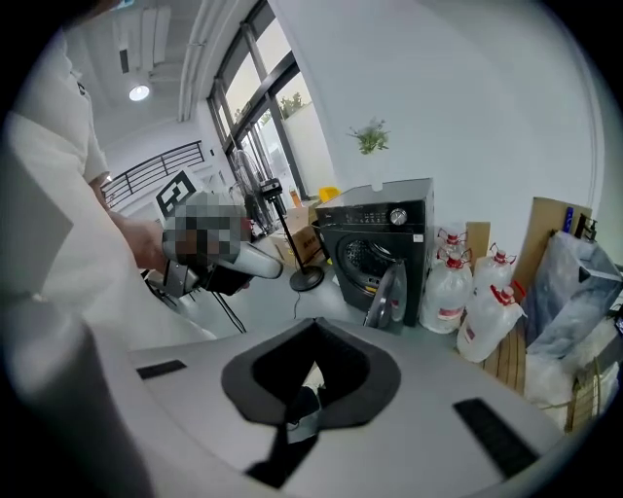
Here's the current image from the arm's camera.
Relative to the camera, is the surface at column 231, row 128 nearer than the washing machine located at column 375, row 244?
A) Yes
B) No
B
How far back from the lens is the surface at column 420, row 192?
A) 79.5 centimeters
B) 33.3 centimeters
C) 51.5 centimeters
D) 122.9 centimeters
C
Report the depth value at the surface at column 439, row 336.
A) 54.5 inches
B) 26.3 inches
B
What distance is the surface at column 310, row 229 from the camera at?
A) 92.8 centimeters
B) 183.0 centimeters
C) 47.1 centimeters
B
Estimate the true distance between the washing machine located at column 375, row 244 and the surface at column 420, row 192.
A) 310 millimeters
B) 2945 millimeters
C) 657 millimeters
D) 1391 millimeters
A
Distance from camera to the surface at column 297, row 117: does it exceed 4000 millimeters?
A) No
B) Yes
A
